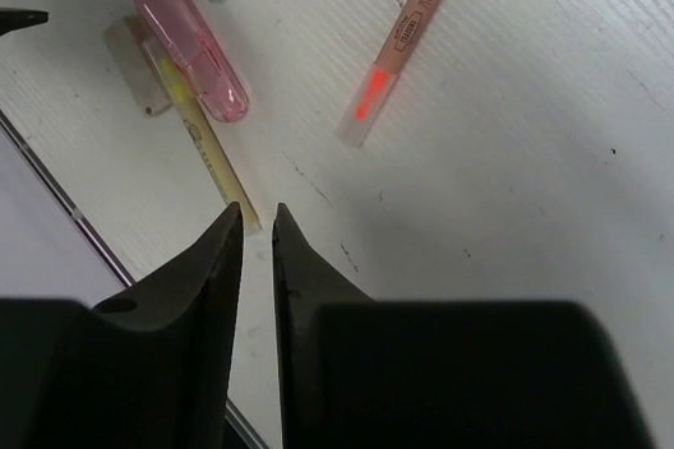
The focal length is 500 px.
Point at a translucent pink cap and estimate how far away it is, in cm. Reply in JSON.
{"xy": [166, 7], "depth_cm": 25.4}
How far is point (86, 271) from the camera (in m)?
0.359
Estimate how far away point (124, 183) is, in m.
0.319
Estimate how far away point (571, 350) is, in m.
0.032
